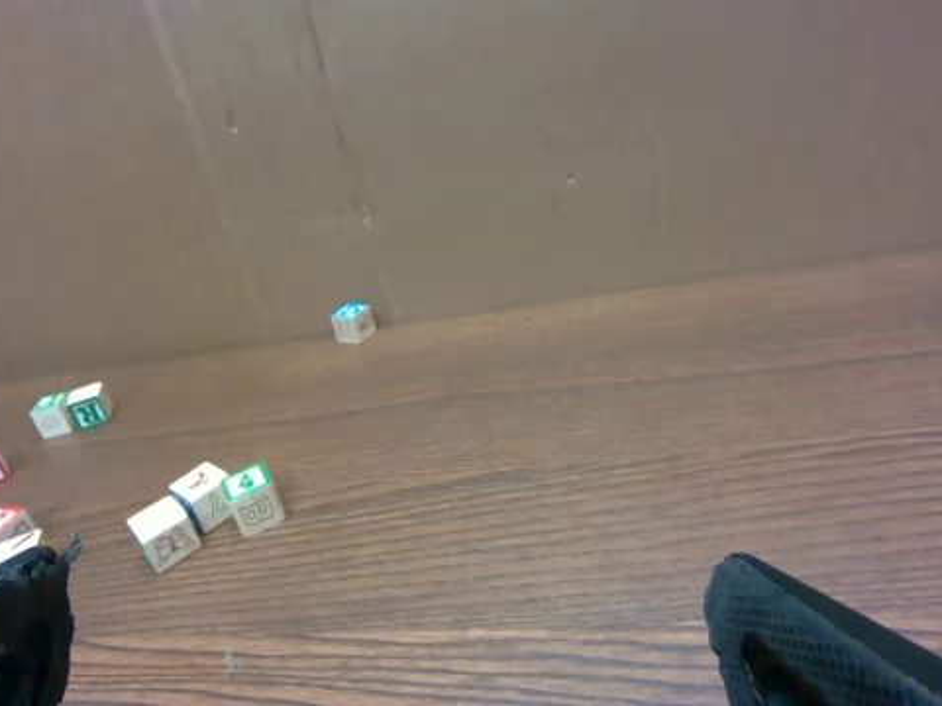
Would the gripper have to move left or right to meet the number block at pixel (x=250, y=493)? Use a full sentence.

Relative to my fingers, the number block at pixel (x=250, y=493) is on my left.

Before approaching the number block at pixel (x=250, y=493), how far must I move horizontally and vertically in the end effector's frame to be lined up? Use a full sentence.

In the end effector's frame, pointing the fingers straight at the number block at pixel (x=250, y=493) calls for a shift of 9.8 centimetres to the left and 17.4 centimetres down.

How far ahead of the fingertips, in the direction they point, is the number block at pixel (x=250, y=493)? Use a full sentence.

Depth-wise, along the approach, the number block at pixel (x=250, y=493) lies in front of the fingers by 25.0 centimetres.

